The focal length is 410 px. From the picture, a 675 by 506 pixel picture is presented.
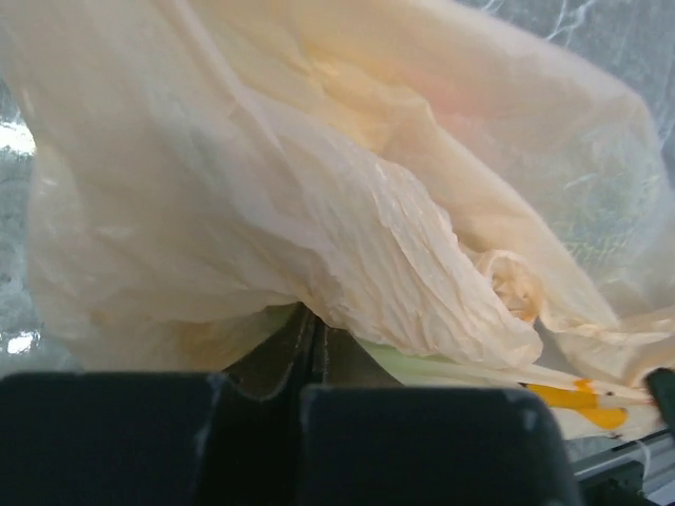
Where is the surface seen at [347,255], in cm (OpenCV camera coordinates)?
(0.4, 0.0, 12.9)

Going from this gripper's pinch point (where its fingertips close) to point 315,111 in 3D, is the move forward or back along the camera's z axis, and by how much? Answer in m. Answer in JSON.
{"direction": "forward", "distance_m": 0.023}

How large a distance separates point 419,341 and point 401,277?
23 millimetres

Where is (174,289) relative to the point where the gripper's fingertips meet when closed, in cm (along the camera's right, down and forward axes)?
(-5.3, -0.5, 0.2)

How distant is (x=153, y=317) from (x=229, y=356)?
1.32 inches

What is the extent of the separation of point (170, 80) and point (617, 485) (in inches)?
23.04

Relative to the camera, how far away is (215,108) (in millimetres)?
138

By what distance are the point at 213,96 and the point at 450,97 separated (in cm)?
11.0

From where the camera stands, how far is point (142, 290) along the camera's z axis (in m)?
0.15

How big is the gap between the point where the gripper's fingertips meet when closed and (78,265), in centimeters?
9.5

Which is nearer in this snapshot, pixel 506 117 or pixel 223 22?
pixel 223 22

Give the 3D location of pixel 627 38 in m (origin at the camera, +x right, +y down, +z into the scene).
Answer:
(0.303, -0.226, 0.425)

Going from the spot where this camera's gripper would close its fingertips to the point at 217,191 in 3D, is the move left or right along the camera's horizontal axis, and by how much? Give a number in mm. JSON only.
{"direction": "left", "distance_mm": 33}

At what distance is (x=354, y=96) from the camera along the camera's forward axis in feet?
0.59

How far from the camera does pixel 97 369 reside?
17.2 cm

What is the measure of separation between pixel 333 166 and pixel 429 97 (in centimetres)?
8.7

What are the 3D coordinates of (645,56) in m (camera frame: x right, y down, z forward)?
(0.343, -0.221, 0.452)

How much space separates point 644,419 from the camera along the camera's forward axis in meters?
0.22

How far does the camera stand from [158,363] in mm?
168

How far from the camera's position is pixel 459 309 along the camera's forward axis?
13.8 centimetres

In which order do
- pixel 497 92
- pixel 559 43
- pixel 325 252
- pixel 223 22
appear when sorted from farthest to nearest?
1. pixel 559 43
2. pixel 497 92
3. pixel 223 22
4. pixel 325 252

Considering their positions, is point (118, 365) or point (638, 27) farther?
point (638, 27)

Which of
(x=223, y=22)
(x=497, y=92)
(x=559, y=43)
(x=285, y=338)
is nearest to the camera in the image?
(x=285, y=338)

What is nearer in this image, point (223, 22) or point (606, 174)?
point (223, 22)

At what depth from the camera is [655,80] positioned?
46.8 cm

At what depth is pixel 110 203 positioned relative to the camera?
153 mm

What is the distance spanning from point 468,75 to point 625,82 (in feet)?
1.18
